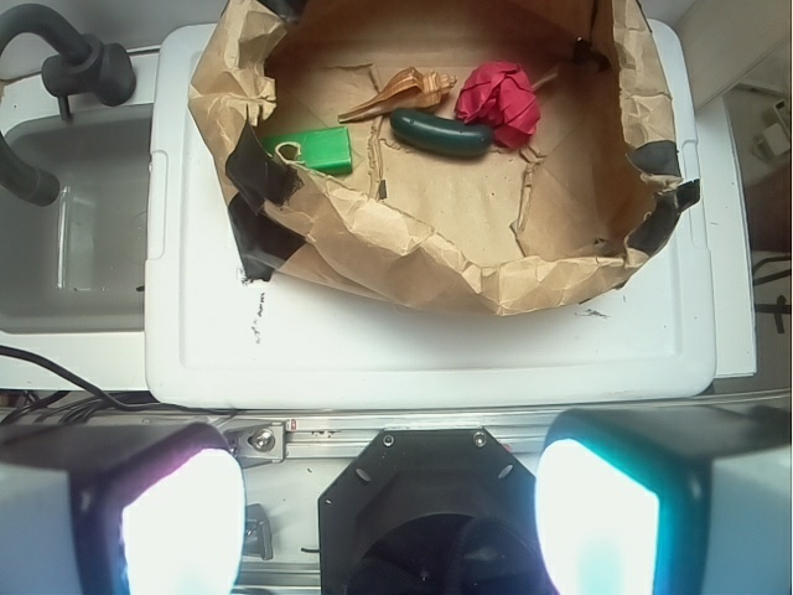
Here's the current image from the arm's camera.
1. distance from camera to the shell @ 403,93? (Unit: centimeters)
28.4 cm
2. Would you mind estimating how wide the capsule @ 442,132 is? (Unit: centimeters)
2.5 cm
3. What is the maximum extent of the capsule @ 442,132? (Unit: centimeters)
7.2 cm
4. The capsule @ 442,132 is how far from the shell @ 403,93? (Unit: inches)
1.6 in
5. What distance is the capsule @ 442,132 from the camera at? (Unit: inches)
11.1 in
